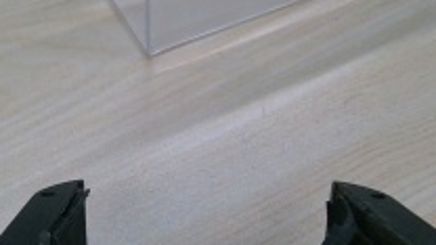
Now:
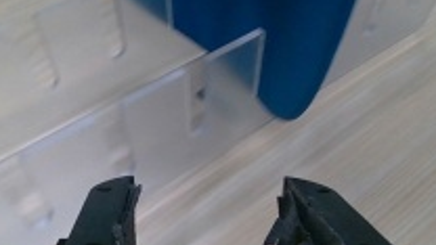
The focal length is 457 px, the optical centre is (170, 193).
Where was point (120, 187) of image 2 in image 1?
on the gripper
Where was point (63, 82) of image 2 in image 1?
out of view
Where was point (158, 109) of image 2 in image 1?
out of view
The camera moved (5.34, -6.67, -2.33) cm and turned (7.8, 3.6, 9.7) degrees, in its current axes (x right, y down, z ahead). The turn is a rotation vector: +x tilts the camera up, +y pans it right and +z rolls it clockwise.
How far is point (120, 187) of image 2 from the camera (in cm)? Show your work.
Match in image 1: it moves with the camera, so can't triangulate
Estimated depth ≈ 10.9 cm
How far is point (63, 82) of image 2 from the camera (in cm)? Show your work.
Match in image 1: out of view, so can't triangulate
Estimated depth ≈ 22.4 cm
